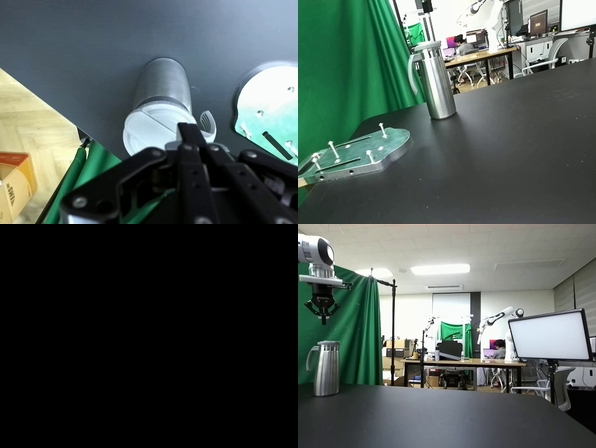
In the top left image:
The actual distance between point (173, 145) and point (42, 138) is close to 1.49 meters.
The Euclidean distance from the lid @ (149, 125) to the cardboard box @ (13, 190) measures 1.43 meters.
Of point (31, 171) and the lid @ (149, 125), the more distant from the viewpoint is point (31, 171).
